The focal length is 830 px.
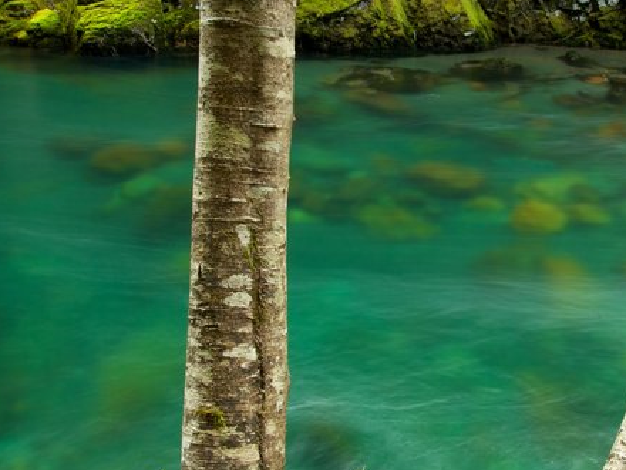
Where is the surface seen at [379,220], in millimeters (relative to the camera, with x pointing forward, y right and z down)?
(11590, 945, -206)

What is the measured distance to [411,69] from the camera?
18.1 metres

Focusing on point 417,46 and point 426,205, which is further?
point 417,46

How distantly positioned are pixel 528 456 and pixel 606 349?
212 centimetres

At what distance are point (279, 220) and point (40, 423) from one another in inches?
224

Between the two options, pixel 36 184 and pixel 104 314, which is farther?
pixel 36 184

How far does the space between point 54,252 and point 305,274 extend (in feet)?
10.3

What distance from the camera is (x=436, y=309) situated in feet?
30.3

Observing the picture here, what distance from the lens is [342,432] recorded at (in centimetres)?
703

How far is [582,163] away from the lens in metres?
13.5

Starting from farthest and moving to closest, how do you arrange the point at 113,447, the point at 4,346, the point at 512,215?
the point at 512,215 → the point at 4,346 → the point at 113,447

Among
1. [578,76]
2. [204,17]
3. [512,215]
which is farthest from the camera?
[578,76]

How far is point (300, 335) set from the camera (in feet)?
28.6

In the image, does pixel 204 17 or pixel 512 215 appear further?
pixel 512 215

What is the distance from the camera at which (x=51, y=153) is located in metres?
13.9

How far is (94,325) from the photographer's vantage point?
9.00 metres

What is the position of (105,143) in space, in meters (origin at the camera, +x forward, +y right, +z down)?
(14.24, -3.35, -1.49)

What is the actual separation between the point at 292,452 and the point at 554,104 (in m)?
11.5

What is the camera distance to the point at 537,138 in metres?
14.4

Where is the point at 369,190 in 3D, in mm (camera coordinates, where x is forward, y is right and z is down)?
(12536, 871, -673)

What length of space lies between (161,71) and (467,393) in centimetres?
1235

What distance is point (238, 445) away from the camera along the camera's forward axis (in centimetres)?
239

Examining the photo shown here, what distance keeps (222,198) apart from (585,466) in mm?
5219
